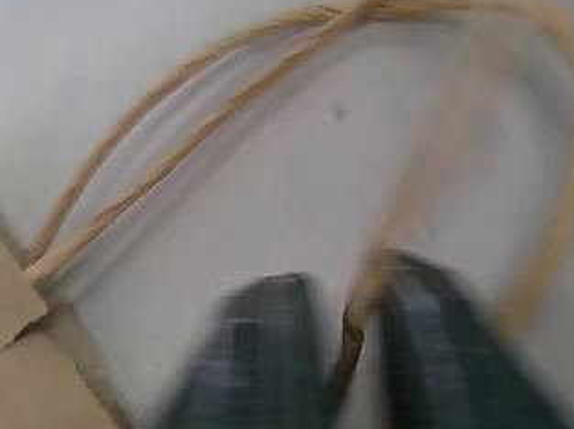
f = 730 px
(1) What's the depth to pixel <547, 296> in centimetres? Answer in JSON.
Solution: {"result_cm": 9.5}
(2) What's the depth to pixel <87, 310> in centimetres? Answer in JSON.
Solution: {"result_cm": 13.0}
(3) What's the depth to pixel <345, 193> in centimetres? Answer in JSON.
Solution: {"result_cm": 11.7}
